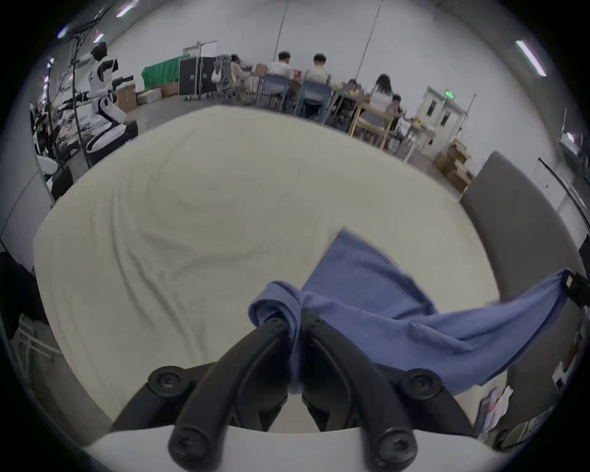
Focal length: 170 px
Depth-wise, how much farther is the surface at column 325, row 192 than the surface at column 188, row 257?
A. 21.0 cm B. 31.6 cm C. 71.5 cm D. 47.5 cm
A
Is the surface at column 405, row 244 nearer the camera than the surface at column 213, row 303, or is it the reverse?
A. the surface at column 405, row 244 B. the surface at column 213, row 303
B
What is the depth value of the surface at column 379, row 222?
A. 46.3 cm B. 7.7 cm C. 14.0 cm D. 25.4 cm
A
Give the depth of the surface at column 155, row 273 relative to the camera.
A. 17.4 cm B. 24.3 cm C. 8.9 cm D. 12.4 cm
B
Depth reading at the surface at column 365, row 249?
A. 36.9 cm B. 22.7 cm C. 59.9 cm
A
